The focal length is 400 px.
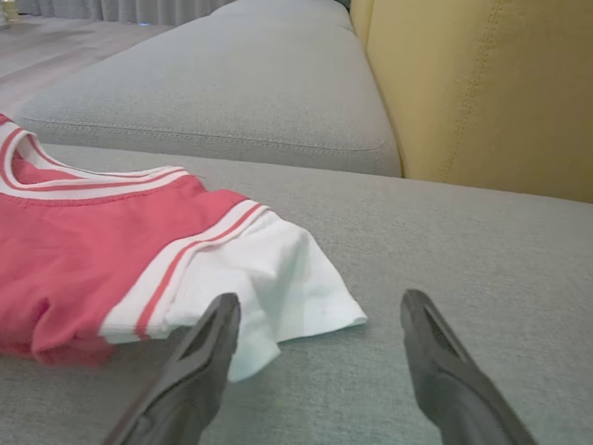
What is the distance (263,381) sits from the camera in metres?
0.16

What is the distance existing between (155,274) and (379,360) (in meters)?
0.10

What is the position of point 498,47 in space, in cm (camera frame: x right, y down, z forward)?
(20.9, -18.1, 42.7)

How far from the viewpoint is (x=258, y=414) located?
0.499ft

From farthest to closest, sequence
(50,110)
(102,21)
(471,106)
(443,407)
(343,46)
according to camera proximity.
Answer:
(102,21), (343,46), (50,110), (471,106), (443,407)

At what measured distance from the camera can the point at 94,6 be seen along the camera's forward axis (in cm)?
342.9

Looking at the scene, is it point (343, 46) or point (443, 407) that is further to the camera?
point (343, 46)

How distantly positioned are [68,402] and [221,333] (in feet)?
0.34

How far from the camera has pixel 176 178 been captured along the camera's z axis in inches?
11.67

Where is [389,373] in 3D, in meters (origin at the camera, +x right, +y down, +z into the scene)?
(0.041, 0.067, 0.171)

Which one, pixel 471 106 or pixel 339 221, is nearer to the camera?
pixel 339 221

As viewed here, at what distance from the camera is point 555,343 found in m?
0.20

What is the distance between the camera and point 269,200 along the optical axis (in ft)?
0.99

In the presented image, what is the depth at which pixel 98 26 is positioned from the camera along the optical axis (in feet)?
10.69

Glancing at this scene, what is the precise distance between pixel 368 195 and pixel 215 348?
0.26 meters

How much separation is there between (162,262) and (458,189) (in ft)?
0.98

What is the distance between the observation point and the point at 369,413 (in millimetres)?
155

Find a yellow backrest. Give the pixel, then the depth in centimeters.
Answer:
(550,61), 41.5 centimeters
